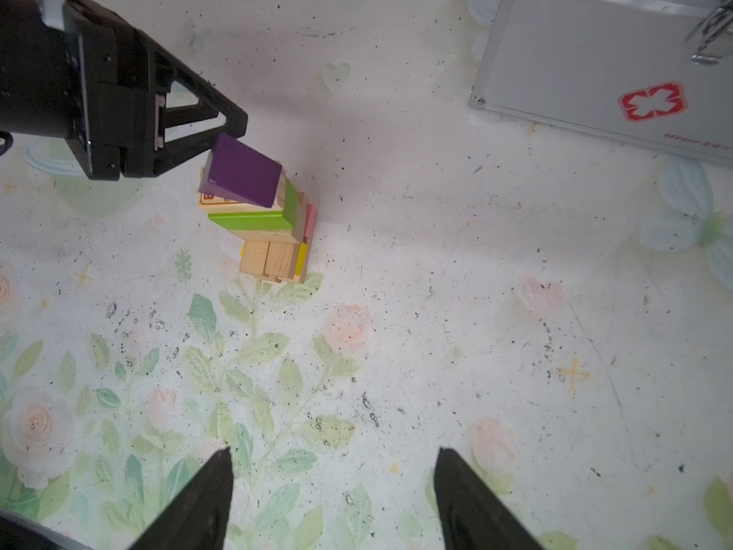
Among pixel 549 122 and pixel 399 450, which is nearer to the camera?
pixel 399 450

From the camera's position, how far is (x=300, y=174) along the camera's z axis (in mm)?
334

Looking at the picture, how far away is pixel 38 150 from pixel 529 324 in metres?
0.628

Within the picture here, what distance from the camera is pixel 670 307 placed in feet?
0.923

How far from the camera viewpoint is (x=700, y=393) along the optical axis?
270 mm

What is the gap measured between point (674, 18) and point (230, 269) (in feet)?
1.216

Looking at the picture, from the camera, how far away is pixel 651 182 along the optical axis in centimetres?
29.8

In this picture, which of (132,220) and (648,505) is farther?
(132,220)

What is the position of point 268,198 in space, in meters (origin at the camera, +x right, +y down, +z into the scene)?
(-0.066, -0.047, 0.201)

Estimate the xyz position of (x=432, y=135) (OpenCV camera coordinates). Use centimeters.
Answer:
(6.4, -12.9, 32.5)

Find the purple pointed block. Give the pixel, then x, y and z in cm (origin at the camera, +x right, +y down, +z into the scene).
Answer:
(243,173), at (-7.8, -5.9, 18.9)

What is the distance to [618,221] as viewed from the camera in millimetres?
295

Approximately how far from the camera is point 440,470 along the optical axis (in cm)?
8.9

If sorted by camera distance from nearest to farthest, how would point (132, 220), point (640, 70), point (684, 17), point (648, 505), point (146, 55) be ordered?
point (146, 55) → point (684, 17) → point (640, 70) → point (648, 505) → point (132, 220)

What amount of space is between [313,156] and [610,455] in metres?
0.370

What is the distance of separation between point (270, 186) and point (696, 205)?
347 mm

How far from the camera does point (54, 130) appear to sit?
14.5 centimetres

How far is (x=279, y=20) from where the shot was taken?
1.203 ft
